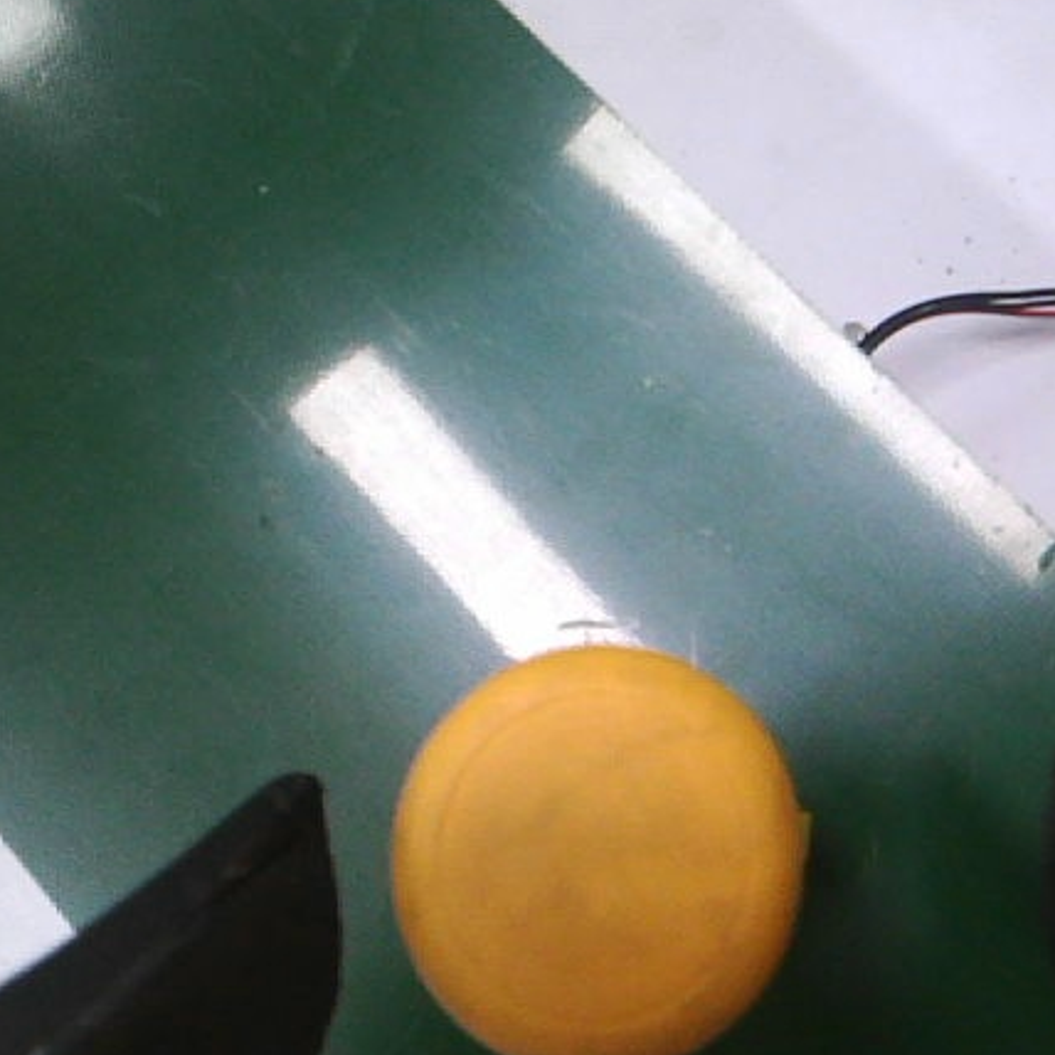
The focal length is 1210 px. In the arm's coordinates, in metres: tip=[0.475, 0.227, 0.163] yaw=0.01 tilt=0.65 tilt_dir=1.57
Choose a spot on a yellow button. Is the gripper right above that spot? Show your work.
Yellow button: at (600, 824)
Spot straight below the gripper: (708, 856)
Gap right in the picture: about -0.010 m
Gap up in the picture: about 0.003 m
Picture right, in the arm's axes = (cos(yaw), sin(yaw)) = (cos(0.01), sin(0.01)) = (1.000, 0.010)
Picture up, in the arm's axes = (-sin(yaw), cos(yaw)) = (-0.010, 1.000)
Move = gap right * picture right + gap up * picture up = -0.010 * (1.000, 0.010) + 0.003 * (-0.010, 1.000) = (-0.010, 0.003) m
Target = tip + move = (0.475, 0.227) + (-0.010, 0.003) = (0.465, 0.230) m
Distance to move = sqrt((-0.010)^2 + 0.003^2) = 0.010 m
Lined up (within 0.02 m)? 0.010 < 0.02, so yes
